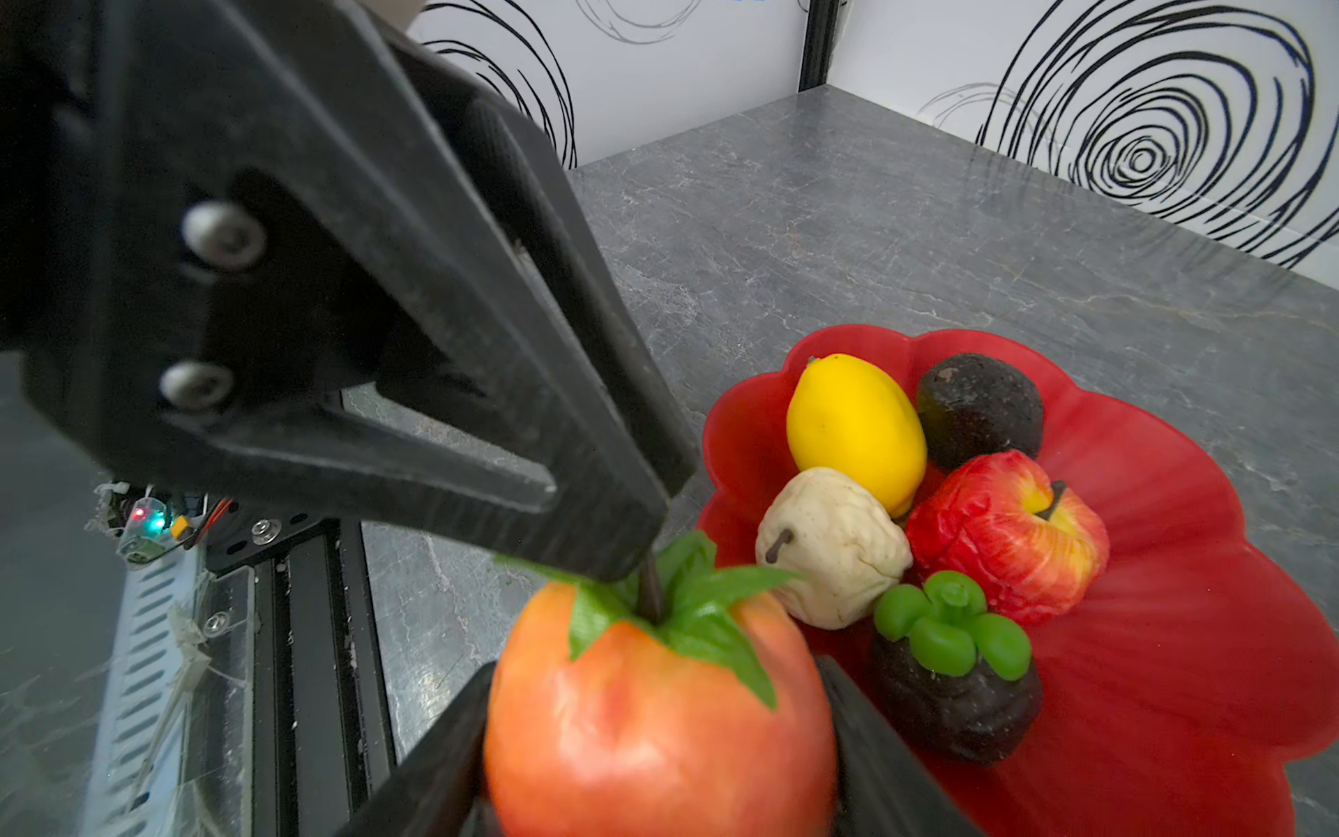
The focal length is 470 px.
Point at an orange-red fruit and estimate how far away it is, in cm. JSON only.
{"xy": [630, 739], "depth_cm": 6.3}
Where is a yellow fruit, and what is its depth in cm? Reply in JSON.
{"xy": [853, 423], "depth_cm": 23.5}
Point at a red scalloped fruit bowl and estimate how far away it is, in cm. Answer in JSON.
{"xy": [1188, 667], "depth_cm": 19.7}
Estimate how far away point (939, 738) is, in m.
0.175
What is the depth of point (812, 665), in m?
0.081
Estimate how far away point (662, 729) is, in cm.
6.3
